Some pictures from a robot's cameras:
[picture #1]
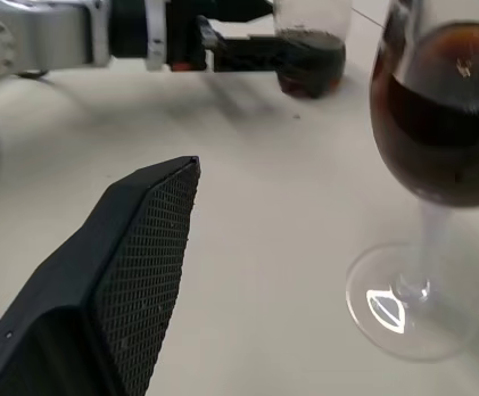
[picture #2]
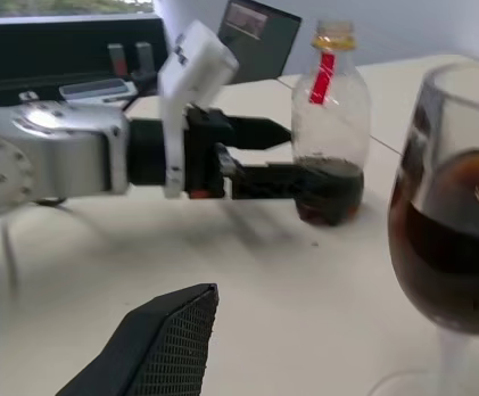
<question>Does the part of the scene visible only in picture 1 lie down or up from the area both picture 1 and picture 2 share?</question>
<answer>down</answer>
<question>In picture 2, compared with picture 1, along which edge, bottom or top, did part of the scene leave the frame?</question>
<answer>bottom</answer>
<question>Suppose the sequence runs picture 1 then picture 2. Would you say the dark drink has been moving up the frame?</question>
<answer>no</answer>
